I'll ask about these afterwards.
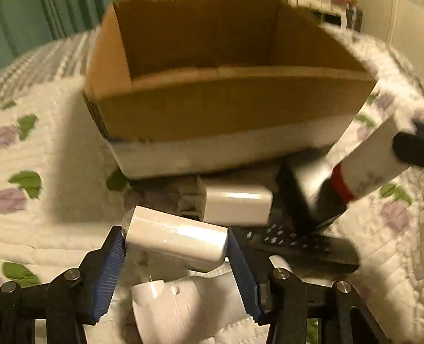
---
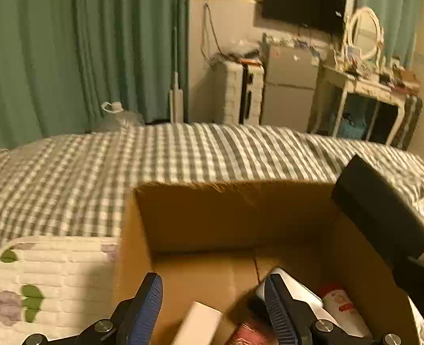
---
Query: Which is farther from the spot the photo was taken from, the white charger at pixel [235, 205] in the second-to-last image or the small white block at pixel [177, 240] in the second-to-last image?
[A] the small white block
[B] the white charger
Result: [B]
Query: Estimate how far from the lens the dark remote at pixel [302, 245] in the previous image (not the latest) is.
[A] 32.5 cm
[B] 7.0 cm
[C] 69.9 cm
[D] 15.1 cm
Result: [D]
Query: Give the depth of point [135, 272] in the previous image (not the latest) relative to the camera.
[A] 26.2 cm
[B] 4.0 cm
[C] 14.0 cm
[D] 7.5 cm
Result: [C]
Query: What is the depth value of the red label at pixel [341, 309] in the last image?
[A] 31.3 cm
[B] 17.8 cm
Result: [B]
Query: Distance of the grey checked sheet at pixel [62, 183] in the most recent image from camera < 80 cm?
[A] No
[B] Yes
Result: [B]
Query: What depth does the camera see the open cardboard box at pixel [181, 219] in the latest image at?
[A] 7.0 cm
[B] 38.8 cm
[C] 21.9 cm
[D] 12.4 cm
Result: [C]
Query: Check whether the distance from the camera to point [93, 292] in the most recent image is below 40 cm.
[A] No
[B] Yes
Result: [B]
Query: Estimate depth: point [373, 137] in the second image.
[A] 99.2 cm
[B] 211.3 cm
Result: [B]
